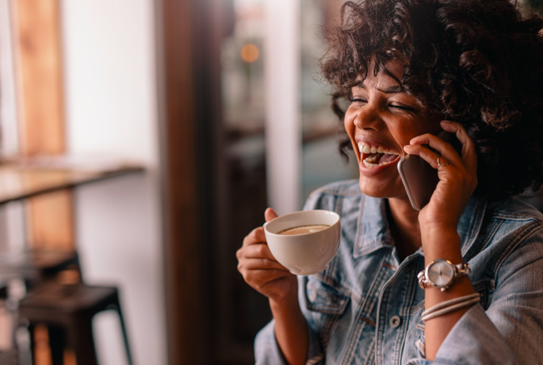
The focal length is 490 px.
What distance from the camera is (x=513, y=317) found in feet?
2.45

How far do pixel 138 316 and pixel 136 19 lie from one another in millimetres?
1312

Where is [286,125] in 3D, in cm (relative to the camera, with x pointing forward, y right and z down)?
(244, 8, -29)

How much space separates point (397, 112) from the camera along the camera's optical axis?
2.97 ft

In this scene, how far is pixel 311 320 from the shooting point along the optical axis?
3.56ft

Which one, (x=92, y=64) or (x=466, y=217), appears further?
(x=92, y=64)

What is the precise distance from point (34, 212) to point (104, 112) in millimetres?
580

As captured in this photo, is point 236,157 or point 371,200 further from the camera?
point 236,157

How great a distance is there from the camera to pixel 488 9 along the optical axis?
857 millimetres

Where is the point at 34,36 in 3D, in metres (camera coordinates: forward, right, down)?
(2.21, -1.08, -0.66)

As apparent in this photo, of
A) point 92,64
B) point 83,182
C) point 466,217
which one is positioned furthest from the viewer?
point 92,64

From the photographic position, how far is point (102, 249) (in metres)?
2.24

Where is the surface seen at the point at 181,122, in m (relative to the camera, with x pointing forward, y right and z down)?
(2.20, -0.40, -0.27)

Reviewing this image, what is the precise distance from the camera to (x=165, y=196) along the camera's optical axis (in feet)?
7.08

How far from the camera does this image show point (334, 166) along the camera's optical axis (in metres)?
2.47

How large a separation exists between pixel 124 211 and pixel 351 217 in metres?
1.37

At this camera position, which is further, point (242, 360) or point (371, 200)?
point (242, 360)

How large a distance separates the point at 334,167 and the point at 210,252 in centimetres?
75

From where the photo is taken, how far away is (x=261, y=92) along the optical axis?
2486mm

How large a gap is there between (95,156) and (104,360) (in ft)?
3.19

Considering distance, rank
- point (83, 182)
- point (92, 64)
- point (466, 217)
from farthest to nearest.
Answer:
1. point (92, 64)
2. point (83, 182)
3. point (466, 217)

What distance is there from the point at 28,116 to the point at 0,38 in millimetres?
374

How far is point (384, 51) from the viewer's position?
89cm
